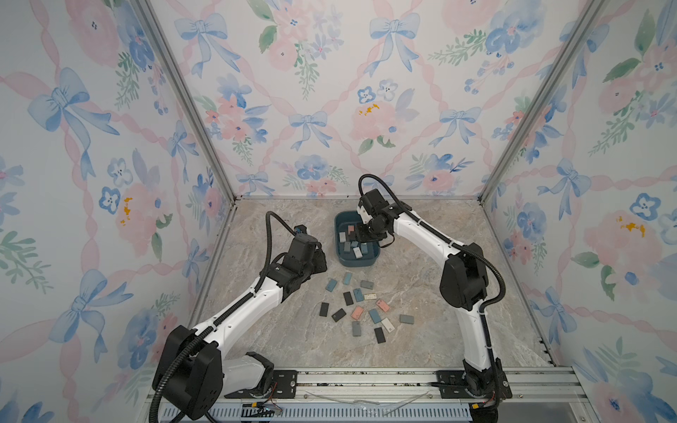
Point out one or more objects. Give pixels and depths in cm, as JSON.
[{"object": "grey eraser bottom", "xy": [357, 325], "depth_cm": 86.1}, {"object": "pink eraser", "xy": [358, 311], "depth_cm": 88.7}, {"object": "grey eraser top", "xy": [366, 284], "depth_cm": 95.5}, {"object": "teal eraser", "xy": [376, 318], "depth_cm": 87.7}, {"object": "pink eraser", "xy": [379, 302], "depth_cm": 90.4}, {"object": "blue eraser", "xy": [330, 285], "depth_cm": 94.9}]
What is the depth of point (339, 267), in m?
0.998
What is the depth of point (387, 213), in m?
0.695
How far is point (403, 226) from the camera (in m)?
0.669
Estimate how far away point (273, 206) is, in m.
1.193
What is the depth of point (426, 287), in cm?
94.9
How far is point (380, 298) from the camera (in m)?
0.922
